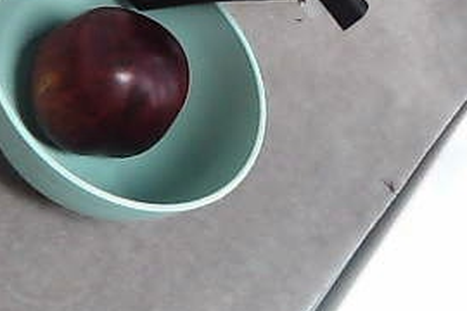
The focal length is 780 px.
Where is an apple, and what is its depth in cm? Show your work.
Position in the image: (111, 75)
Endpoints: (33, 74), (187, 88)
Size in pixels = √((187 - 33)² + (88 - 74)²) = 155 px
Real size ≈ 6.0 cm
Depth = focal length × real size / size in pixels = 780 × 6.0 / 155 = 30.2 cm
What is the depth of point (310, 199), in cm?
40.0
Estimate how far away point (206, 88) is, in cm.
34.9
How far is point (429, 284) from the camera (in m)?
0.418
